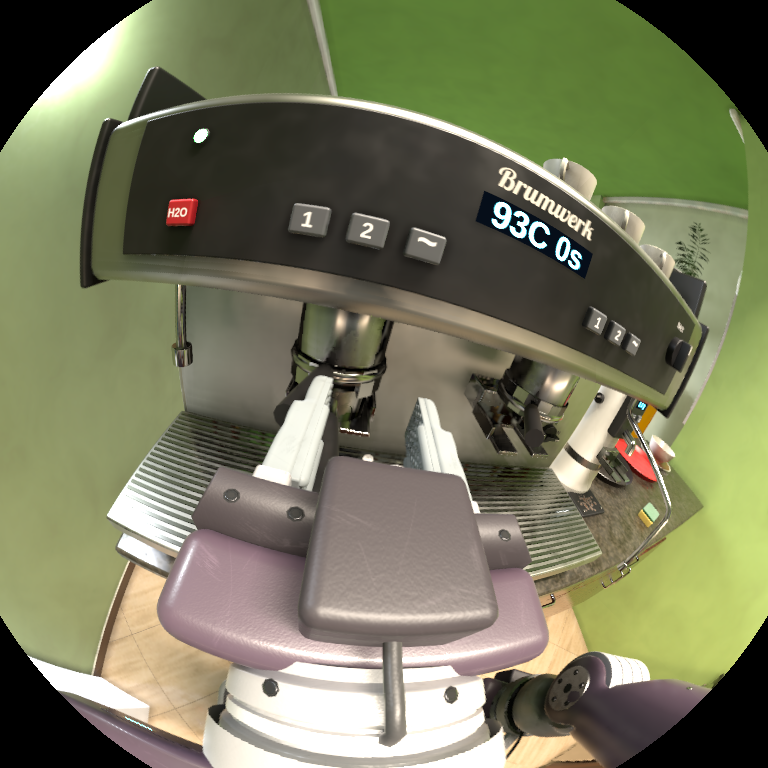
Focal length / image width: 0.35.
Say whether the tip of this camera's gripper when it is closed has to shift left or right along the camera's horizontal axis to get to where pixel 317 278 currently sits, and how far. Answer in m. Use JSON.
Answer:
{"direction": "left", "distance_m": 0.033}

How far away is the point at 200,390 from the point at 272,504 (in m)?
0.381

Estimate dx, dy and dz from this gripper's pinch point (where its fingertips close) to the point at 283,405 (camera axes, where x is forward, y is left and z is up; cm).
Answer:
(-2.3, 4.5, 0.3)

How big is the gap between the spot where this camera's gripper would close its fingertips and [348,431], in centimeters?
8.7

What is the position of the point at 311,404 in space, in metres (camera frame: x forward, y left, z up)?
(0.119, 0.033, -0.009)

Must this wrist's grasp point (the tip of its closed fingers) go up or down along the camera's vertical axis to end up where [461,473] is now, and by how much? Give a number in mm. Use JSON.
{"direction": "down", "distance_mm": 23}

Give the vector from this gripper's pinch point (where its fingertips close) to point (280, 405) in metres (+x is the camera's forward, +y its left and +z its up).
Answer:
(-0.023, 0.047, 0.003)

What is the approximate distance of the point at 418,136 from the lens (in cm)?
11.0

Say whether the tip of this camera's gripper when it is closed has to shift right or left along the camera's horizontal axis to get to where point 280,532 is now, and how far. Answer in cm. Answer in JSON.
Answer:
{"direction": "left", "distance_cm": 1.7}

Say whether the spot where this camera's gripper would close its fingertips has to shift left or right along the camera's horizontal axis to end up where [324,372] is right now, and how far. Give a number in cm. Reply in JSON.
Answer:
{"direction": "left", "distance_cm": 3.5}

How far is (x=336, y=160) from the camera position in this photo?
11.5 centimetres

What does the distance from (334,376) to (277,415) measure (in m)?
0.074

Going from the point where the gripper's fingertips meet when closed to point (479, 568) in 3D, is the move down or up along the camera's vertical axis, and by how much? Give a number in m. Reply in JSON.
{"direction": "down", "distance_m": 0.017}

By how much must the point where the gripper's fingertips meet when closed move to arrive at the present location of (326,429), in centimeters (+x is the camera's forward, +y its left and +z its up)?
(2.4, 3.2, -1.7)

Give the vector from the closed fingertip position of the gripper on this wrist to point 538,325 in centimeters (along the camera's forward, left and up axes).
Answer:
(1.5, -12.0, 5.7)

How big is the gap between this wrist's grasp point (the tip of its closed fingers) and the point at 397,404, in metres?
0.223

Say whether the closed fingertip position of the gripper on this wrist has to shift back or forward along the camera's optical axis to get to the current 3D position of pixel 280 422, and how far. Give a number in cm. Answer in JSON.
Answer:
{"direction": "back", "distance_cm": 1.9}

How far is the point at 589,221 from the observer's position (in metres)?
0.132

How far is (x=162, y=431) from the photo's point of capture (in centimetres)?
127.2
